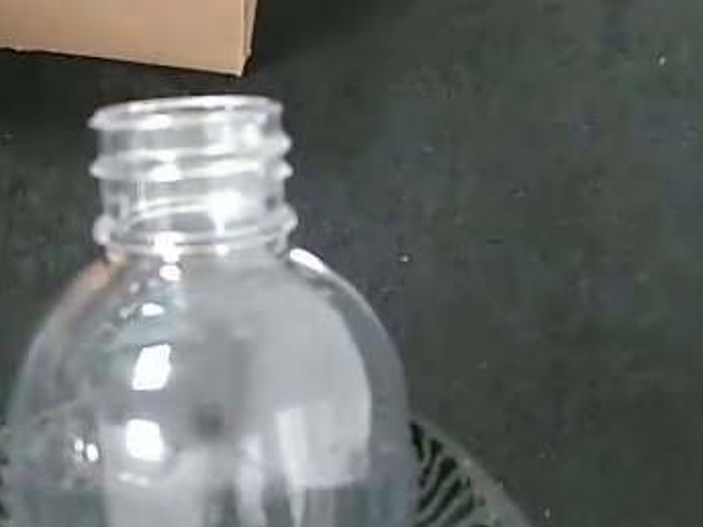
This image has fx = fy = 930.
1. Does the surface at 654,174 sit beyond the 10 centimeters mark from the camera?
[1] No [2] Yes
[2] Yes
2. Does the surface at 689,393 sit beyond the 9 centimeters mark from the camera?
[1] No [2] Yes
[2] Yes
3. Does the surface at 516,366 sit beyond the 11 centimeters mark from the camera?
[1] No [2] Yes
[2] Yes
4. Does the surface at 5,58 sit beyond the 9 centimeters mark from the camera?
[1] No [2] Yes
[2] Yes
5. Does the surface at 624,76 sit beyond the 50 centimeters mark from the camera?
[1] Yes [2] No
[2] No
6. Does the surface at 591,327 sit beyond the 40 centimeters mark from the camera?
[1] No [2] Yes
[1] No
